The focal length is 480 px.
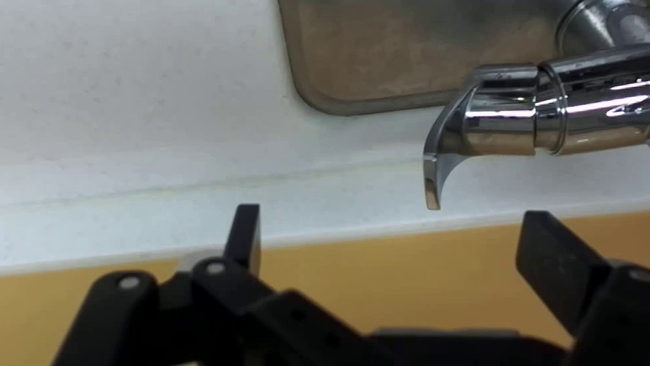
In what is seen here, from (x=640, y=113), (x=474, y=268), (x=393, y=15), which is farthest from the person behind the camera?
(x=474, y=268)

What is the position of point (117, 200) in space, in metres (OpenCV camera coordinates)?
(-0.161, 0.014, 0.369)

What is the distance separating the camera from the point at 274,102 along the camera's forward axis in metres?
0.307

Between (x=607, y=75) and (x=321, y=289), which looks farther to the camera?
(x=321, y=289)

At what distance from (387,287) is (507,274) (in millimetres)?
81

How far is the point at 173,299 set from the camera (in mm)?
111

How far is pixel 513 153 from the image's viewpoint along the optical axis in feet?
0.859

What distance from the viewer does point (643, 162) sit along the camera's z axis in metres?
0.353

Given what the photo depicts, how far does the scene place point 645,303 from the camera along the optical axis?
104 millimetres

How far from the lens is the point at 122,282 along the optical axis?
10.4 cm

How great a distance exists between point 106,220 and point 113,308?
297 millimetres

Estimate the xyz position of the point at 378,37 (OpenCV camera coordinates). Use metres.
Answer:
(0.031, -0.086, 0.286)

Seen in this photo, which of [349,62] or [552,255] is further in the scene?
[349,62]

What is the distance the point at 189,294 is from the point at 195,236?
0.254 metres

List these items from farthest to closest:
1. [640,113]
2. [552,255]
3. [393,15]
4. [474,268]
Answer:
[474,268]
[393,15]
[640,113]
[552,255]

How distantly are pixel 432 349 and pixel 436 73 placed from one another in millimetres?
245

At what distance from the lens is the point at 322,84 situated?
1.009 feet

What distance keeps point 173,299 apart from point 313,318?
0.038 m

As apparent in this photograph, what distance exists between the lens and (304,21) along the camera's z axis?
0.271 meters

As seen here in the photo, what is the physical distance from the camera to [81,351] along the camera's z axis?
85 millimetres

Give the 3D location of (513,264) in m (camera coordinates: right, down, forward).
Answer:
(0.127, 0.055, 0.337)

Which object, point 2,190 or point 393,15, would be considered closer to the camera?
point 393,15

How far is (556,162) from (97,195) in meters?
0.343
